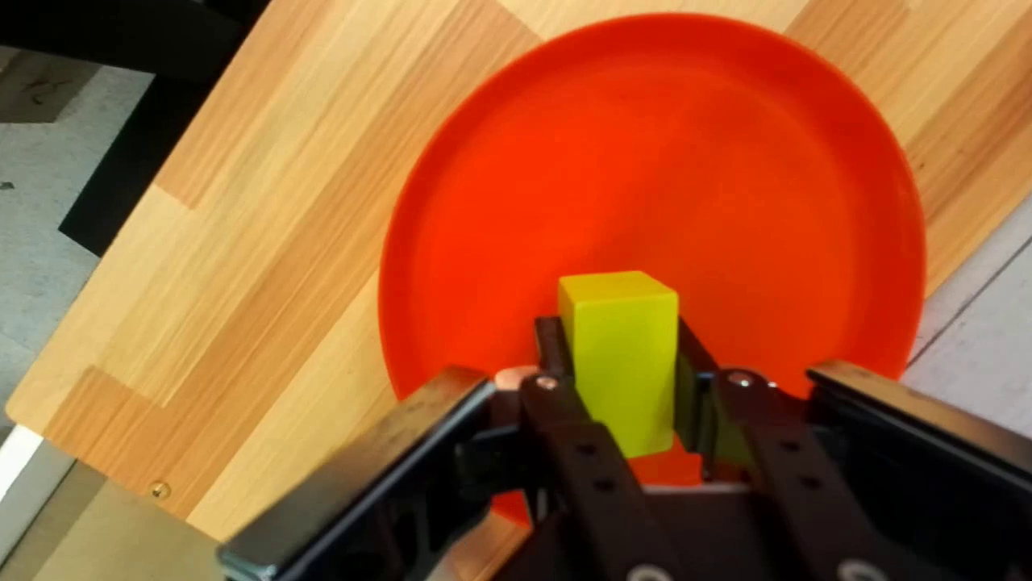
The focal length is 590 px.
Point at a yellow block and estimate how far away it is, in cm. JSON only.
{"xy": [617, 305], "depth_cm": 14.9}
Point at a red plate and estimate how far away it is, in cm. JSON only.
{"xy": [667, 150], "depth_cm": 20.4}
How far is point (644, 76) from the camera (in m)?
0.196
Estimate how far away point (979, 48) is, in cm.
20.6
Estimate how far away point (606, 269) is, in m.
0.213
